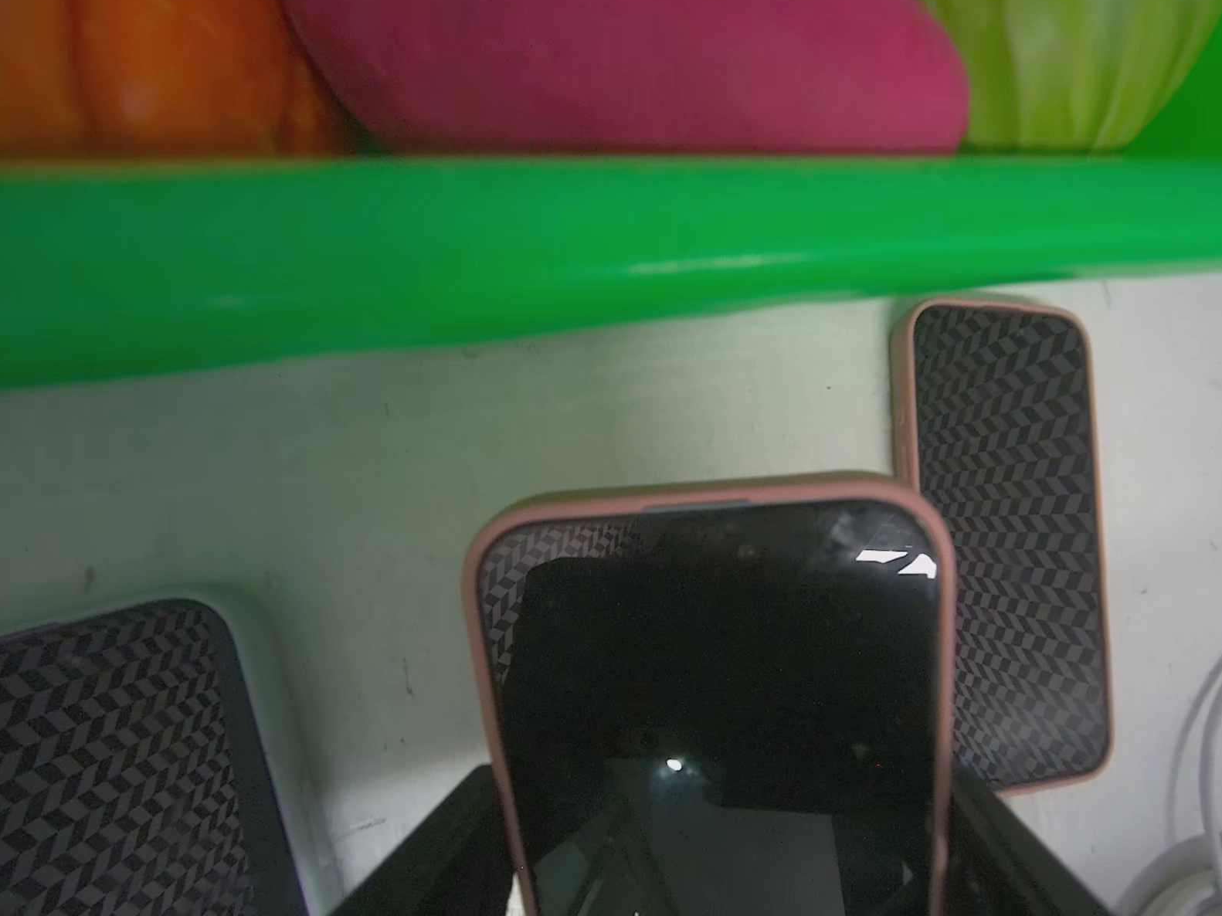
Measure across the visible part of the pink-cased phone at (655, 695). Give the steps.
True span ≈ 6.9 cm
Opposite edges: (480, 695), (954, 695)
Apparent span = 954 - 480 = 474 px
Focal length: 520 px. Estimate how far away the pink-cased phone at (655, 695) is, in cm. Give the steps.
Distance = focal length × true span / apparent span = 520 × 6.9 / 474 = 7.6 cm
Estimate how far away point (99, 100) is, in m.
0.063
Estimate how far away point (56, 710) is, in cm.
10.6
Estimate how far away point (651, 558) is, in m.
0.073
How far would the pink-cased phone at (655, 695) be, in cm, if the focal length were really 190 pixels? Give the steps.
Distance = focal length × true span / apparent span = 190 × 6.9 / 474 = 2.8 cm
